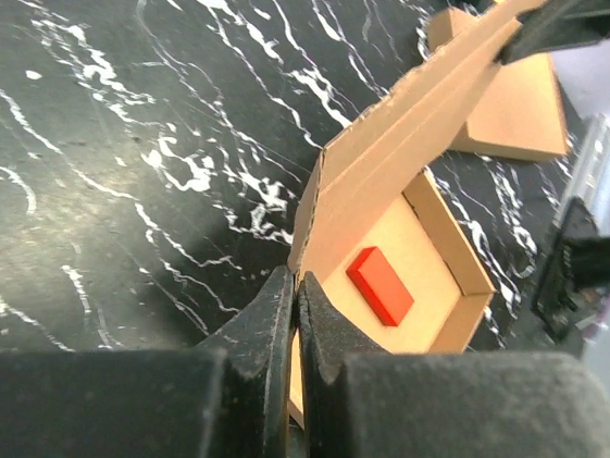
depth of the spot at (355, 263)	32 cm
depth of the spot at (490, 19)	20 cm
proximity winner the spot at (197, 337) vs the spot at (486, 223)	The spot at (197, 337)
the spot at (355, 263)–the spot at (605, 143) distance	58 cm
